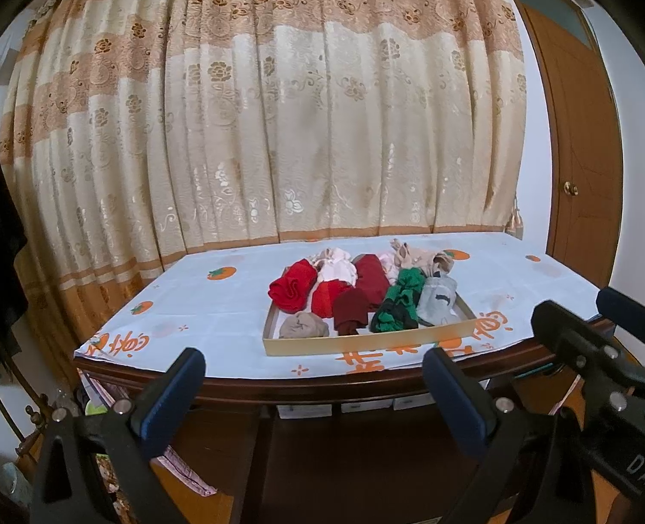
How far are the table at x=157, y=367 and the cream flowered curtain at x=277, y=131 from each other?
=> 26.4 inches
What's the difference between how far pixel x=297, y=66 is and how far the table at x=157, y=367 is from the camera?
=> 12.1 inches
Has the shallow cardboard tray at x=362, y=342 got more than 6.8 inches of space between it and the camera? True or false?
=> True
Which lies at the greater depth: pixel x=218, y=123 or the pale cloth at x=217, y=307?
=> Pixel x=218, y=123
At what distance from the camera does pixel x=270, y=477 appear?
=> 11.2 inches
